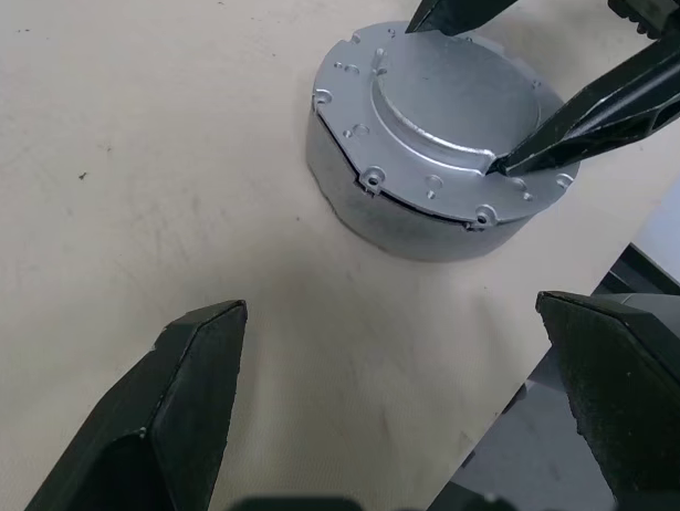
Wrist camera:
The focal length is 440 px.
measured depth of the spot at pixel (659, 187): 20.6 cm
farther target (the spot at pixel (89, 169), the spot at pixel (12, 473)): The spot at pixel (89, 169)
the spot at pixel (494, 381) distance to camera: 13.9 cm
